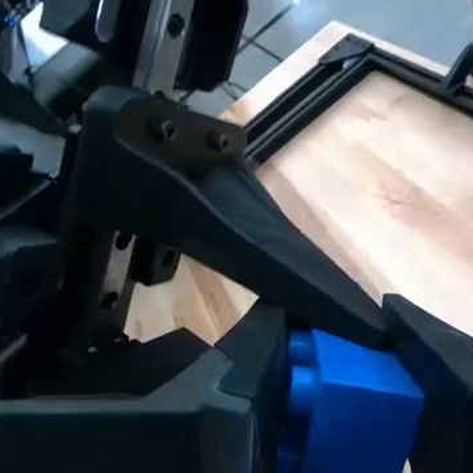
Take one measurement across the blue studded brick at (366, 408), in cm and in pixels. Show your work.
True size ≈ 2.4 cm
Endpoints: (286, 400), (420, 415)
Size in pixels = √((420 − 286)² + (415 − 400)²) = 135 px
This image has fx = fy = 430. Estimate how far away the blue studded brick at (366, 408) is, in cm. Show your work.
Depth = focal length × true size ÷ size in pixels = 430 × 2.4 ÷ 135 = 7.6 cm
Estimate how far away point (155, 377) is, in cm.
11.6
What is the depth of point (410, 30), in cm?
193.7
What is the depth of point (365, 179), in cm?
47.9
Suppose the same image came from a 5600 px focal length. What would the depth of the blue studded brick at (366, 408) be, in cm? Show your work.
Depth = focal length × true size ÷ size in pixels = 5600 × 2.4 ÷ 135 = 99.6 cm
